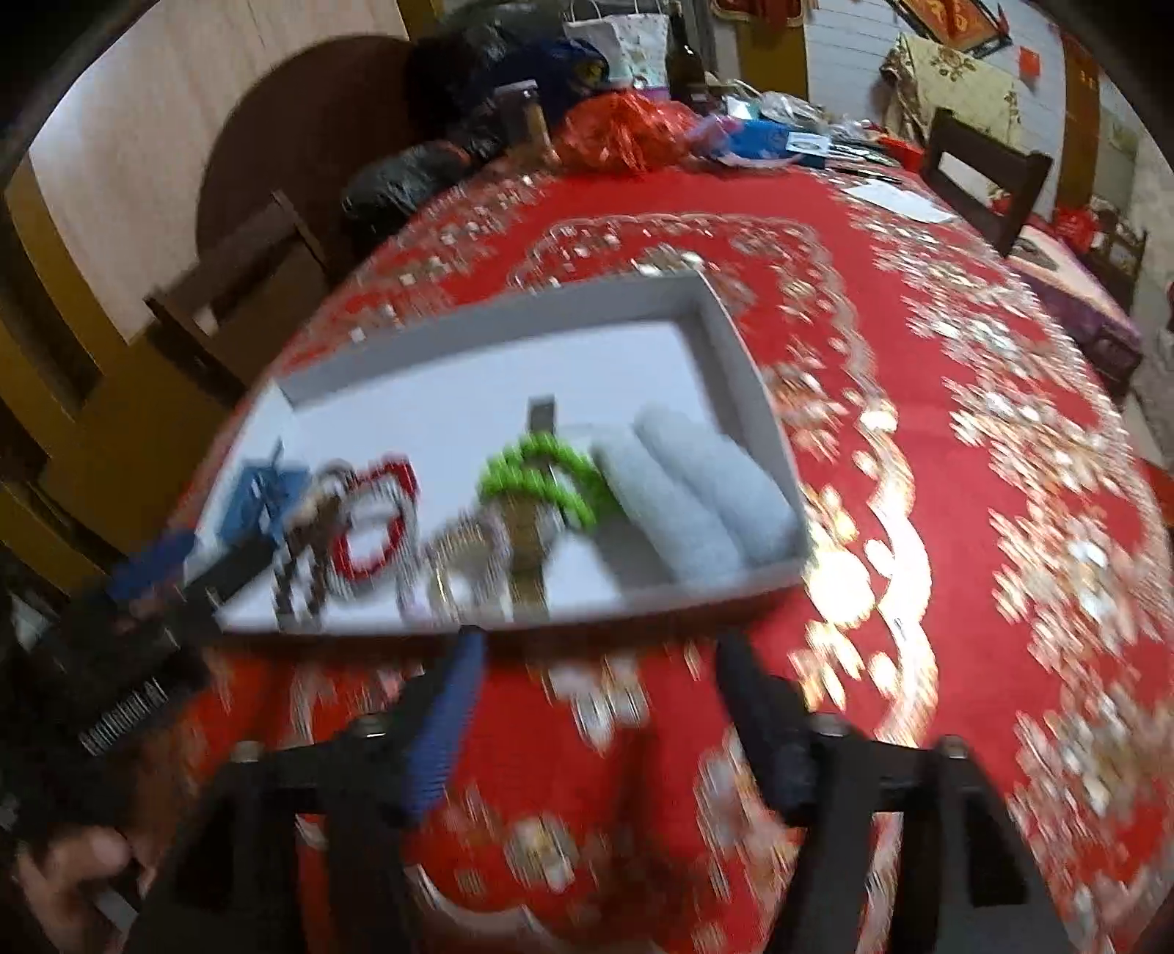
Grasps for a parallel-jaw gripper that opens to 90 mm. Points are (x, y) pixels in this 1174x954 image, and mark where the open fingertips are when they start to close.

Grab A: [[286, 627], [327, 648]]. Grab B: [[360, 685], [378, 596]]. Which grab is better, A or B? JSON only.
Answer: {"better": "B", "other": "too_narrow"}

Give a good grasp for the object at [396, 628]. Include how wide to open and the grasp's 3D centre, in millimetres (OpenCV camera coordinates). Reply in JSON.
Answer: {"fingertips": [[307, 663], [318, 613]], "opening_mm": 27, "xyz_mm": [-140, 59, 193]}

